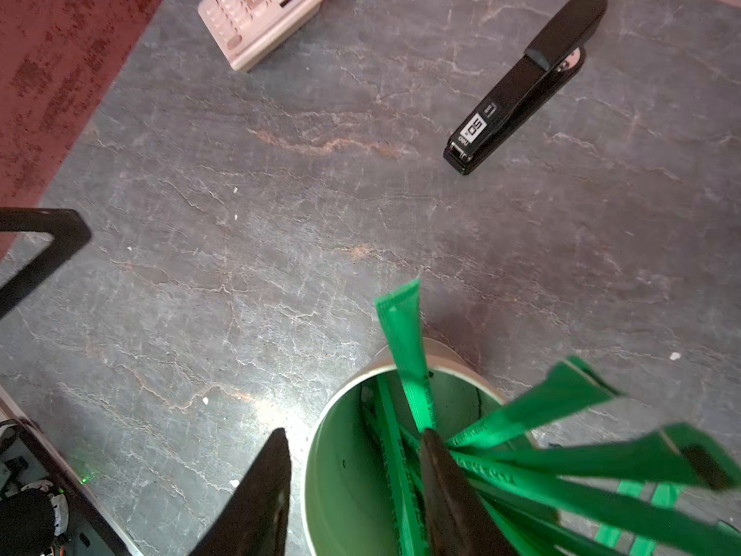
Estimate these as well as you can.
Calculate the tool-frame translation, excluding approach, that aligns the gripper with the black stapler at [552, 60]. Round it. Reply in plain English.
The gripper should go 15 cm right and 12 cm up.
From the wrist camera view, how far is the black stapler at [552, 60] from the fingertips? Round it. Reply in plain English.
Around 30 cm, I'd say.
